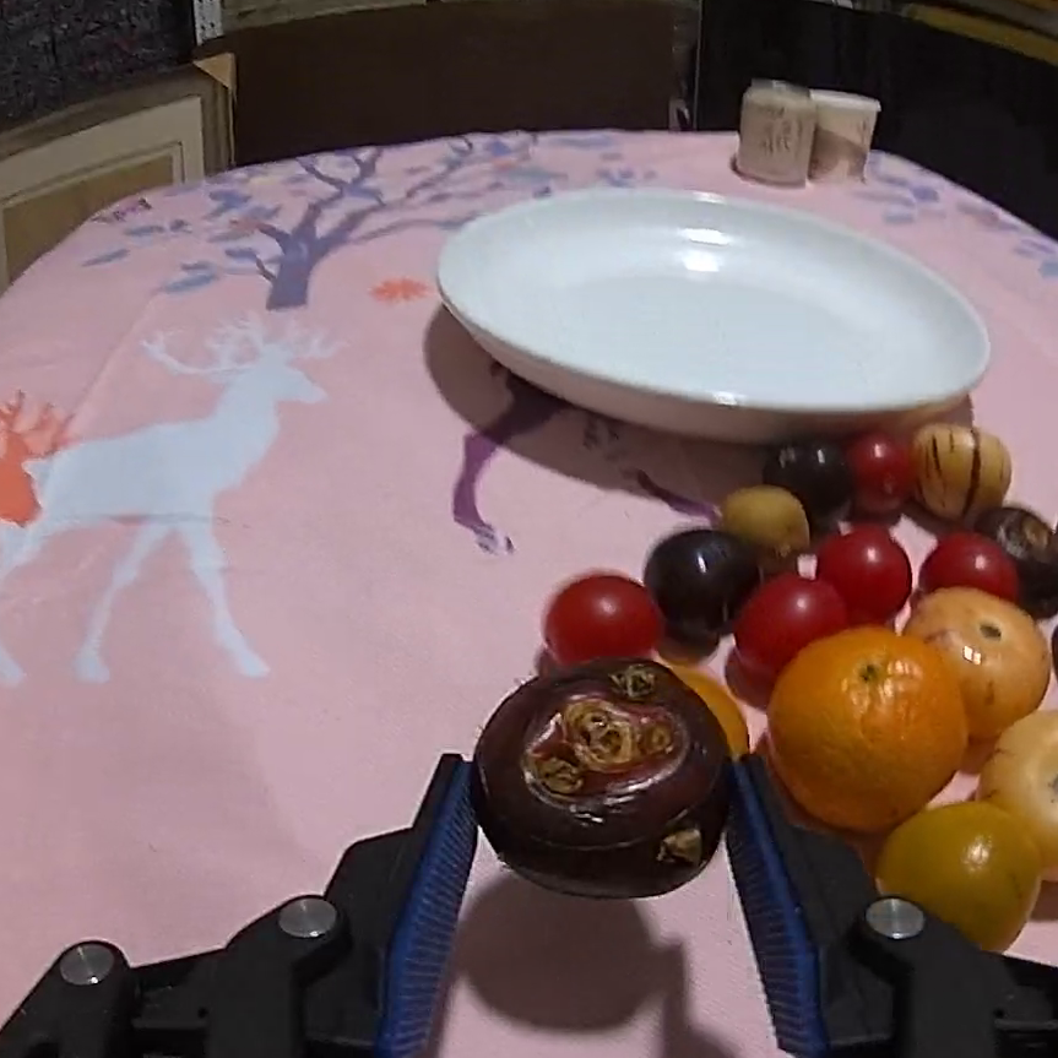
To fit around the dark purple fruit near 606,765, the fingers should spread 39mm.
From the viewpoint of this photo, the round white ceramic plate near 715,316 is 351mm away.
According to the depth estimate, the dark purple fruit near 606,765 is 110mm from the camera.
